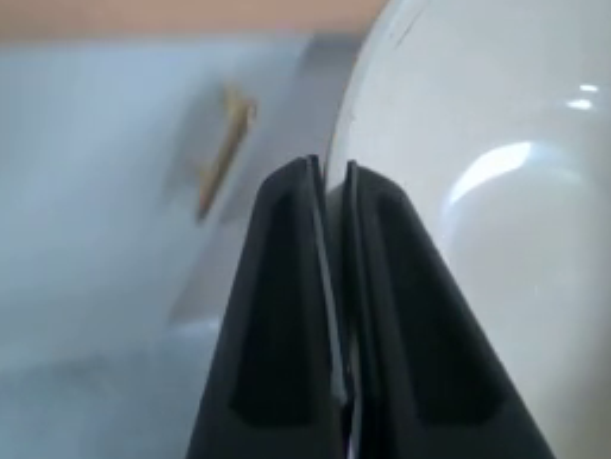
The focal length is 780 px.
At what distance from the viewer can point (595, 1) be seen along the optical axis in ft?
0.520

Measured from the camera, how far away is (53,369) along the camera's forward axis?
36.70 inches

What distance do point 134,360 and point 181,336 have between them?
6.8 centimetres

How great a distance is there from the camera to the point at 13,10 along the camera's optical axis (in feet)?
0.908

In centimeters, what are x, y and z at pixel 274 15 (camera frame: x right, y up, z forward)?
(-1.3, 8.8, 31.9)

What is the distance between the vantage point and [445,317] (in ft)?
0.288

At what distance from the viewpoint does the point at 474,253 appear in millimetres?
173

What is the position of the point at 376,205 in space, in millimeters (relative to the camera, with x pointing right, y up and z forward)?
(9, 3, 104)

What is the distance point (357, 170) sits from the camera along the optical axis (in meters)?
0.110

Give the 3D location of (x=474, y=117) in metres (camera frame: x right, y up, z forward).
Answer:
(0.035, 0.024, 0.166)

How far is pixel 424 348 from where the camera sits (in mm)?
85

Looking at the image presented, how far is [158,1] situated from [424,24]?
0.608 ft

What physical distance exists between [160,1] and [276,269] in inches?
9.25

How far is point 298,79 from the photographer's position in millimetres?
383

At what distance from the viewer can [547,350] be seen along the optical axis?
0.176m
